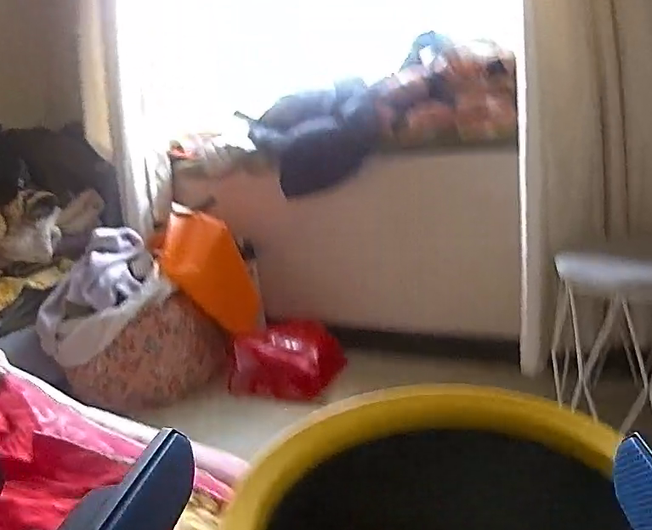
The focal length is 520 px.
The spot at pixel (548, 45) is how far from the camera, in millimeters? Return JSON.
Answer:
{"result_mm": 997}
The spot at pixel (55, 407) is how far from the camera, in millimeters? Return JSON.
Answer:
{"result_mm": 520}
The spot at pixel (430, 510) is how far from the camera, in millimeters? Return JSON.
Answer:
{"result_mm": 365}
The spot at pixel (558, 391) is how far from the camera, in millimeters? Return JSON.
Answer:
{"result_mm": 1098}
